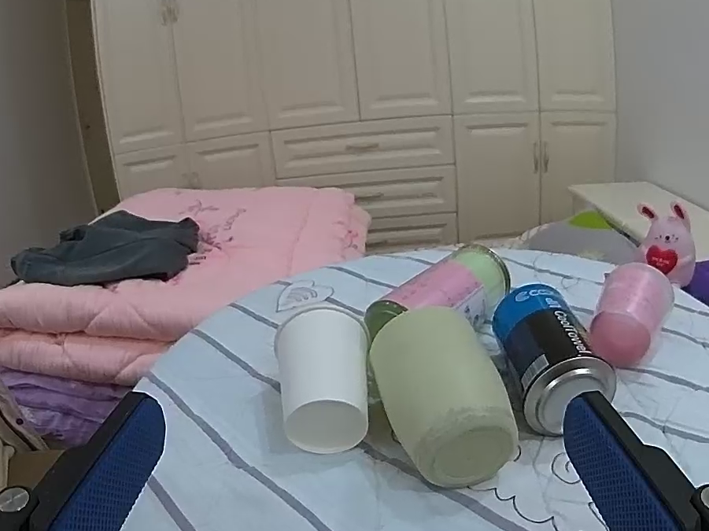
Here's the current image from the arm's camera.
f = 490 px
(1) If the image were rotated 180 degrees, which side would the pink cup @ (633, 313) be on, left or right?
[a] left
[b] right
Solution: [a]
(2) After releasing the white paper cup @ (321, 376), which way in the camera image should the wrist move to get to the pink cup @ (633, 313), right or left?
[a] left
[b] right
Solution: [b]
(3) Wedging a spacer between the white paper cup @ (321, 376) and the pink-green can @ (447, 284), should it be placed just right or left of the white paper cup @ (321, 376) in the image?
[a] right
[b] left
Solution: [a]
